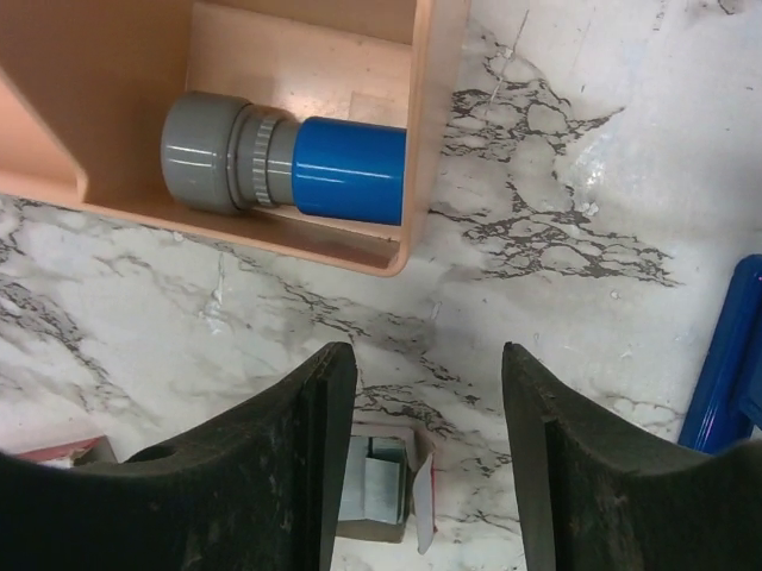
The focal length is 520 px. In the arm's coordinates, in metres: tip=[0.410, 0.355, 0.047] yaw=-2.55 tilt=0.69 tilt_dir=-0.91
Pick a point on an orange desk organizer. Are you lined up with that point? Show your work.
Orange desk organizer: at (64, 71)
Where the gripper would land if lowered vertically: (434, 329)
Error right in the picture ≈ -0.076 m
Error up in the picture ≈ 0.074 m
Picture right, in the arm's axes = (cos(yaw), sin(yaw)) = (cos(-2.55), sin(-2.55)) = (-0.830, -0.558)
Picture up, in the arm's axes = (-sin(yaw), cos(yaw)) = (0.558, -0.830)
Move = error right · picture right + error up · picture up = -0.076 · (-0.830, -0.558) + 0.074 · (0.558, -0.830) = (0.104, -0.019) m
New position = tip + move = (0.410, 0.355) + (0.104, -0.019) = (0.514, 0.336) m
Distance to move = √(0.104² + (-0.019)²) = 0.106 m
Lined up (within 0.02 m)? 0.106 ≥ 0.02, so no
